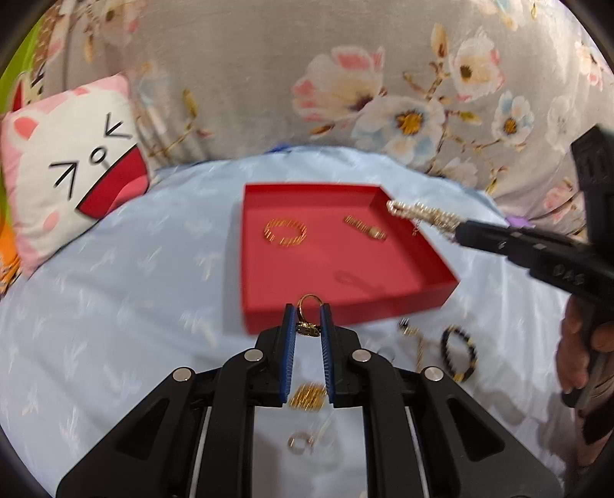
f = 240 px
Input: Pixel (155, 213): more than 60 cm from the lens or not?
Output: no
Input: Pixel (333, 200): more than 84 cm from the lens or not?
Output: no
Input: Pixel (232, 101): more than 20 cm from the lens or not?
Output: yes
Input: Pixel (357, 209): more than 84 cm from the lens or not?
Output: no
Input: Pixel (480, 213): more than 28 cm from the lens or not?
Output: yes
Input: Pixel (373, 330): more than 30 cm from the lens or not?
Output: no
